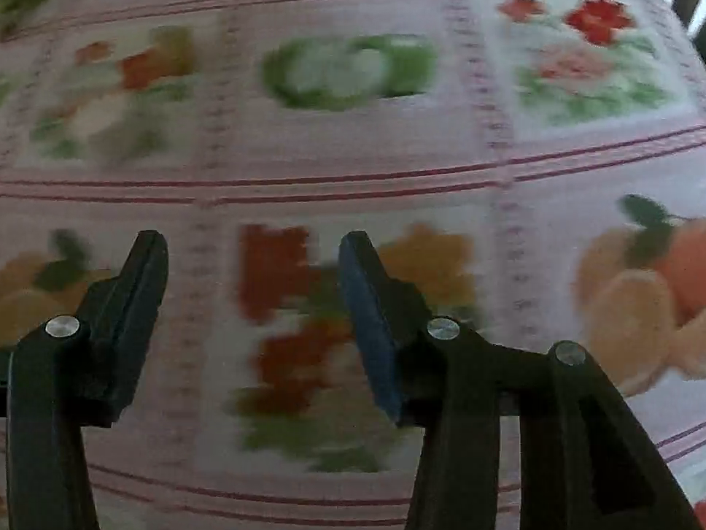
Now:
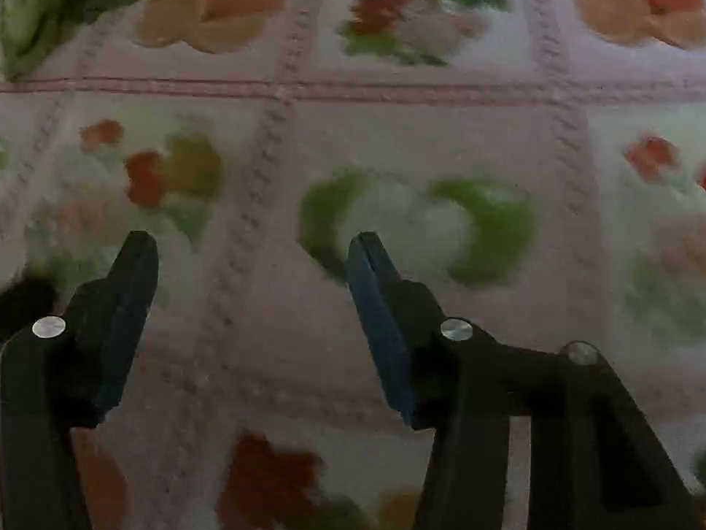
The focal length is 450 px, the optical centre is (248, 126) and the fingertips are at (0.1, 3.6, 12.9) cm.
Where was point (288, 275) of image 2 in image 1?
[259, 111]
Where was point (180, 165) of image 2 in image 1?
[163, 59]
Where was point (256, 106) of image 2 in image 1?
[216, 13]
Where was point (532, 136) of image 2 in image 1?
[425, 5]
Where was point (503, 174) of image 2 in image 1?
[407, 28]
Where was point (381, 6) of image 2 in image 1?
out of view
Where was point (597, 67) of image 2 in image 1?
out of view
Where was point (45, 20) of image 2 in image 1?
out of view
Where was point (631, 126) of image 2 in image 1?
out of view
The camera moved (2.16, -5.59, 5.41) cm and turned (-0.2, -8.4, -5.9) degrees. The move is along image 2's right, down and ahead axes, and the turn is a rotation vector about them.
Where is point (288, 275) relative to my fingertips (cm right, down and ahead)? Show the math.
In image 1: (259, 111)
Lens distortion: small
Corrected for the turn = (259, 111) rotated by (0.2, 8.4, 5.9) degrees = (327, 114)
Shift in y = 114 - 275 = -161 px
Pixels from centre = 114 - 126 = -12 px
Depth = (focal length × move down - pixels from centre × move ahead) / shift = (450 × (-5.59) - (-12) × 5.41) / (-161) = (-2515.5 - (-64.92)) / (-161) = -2450.58 / (-161) = 15.2 cm
Right of the camera ≈ 1.4 cm
Down from the camera ≈ 5.3 cm
Offset = (right, down, depth) - fingertips = (1.4, 5.3, 15.2) - (0.1, 3.6, 12.9) = (1.3, 1.7, 2.3) cm
Is that point where the fingertips would close? no
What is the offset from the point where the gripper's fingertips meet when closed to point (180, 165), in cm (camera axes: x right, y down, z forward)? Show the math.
In image 1: (163, 59)
Lens distortion: small
Corrected for the turn = (163, 59) rotated by (0.2, 8.4, 5.9) degrees = (237, 54)
Shift in y = 54 - 165 = -111 px
Pixels from centre = 54 - 126 = -72 px
Depth = (focal length × move down - pixels from centre × move ahead) / shift = (450 × (-5.59) - (-72) × 5.41) / (-111) = (-2515.5 - (-389.52)) / (-111) = -2125.98 / (-111) = 19.2 cm
Right of the camera = (x - centre x) × depth / focal length = (180 - 248) × 19.2 / 450 = -2.9 cm
Down from the camera = (y - centre y) × depth / focal length = (165 - 126) × 19.2 / 450 = 1.7 cm
Offset = (right, down, depth) - fingertips = (-2.9, 1.7, 19.2) - (0.1, 3.6, 12.9) = (-3.0, -1.9, 6.3) cm
Is that point where the fingertips would close? no
